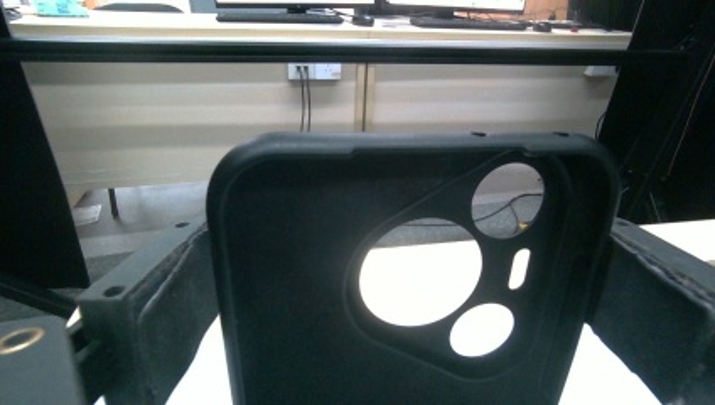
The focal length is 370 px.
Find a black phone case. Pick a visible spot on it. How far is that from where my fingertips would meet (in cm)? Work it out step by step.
Where the fingertips would meet: at (391, 223), depth ~ 11.2 cm
Black phone case: at (314, 191), depth ~ 6.6 cm
Ahead = object depth - fingertip depth = 6.6 - 11.2 = -4.6 cm
Right of the fingertips ~ -1.8 cm
Down from the fingertips ~ -0.9 cm
Straight-line distance = sqrt(ahead**2 + right**2 + down**2) = sqrt((-4.6)**2 + (-1.8)**2 + (-0.9)**2) = 5.0 cm
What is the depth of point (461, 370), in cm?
8.3
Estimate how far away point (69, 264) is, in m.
0.97
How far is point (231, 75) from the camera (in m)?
1.14
